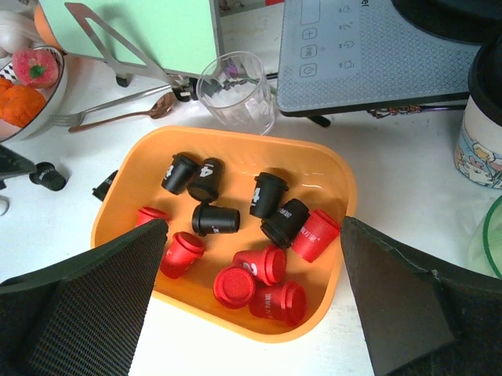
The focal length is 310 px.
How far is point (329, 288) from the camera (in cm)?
21.6
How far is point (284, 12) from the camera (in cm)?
36.1
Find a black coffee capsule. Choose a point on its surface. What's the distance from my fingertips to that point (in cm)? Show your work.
Where the fingertips would meet: pixel (241, 227), depth ≈ 14.9 cm
Black coffee capsule: pixel (281, 227), depth ≈ 28.2 cm
Ahead = object depth - fingertip depth = 28.2 - 14.9 = 13.3 cm
Right of the fingertips ≈ 3.1 cm
Down from the fingertips ≈ 1.6 cm
Total distance = √(ahead² + right² + down²) = √(13.3² + 3.1² + 1.6²) = 13.7 cm
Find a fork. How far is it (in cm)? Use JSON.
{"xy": [74, 119], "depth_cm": 49.7}
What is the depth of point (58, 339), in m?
0.070
